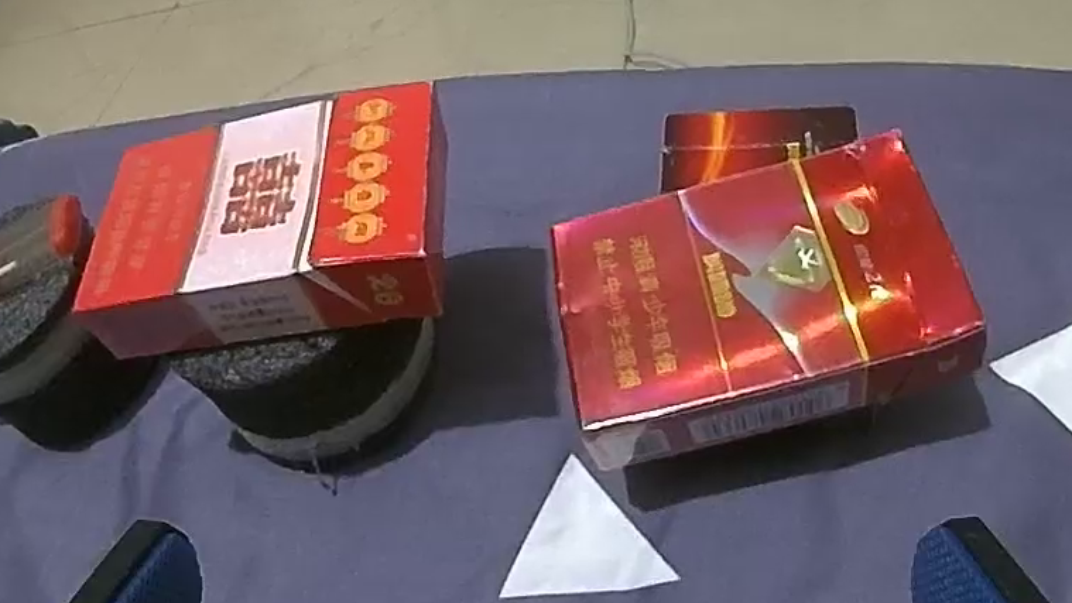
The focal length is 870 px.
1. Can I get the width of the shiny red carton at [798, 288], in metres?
Approx. 0.055 metres.
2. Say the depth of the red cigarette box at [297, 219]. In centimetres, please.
Approx. 17.7 centimetres.
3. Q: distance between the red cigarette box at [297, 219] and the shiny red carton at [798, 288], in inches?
Approx. 4.1 inches.
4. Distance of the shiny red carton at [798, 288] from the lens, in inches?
Approx. 6.6 inches.
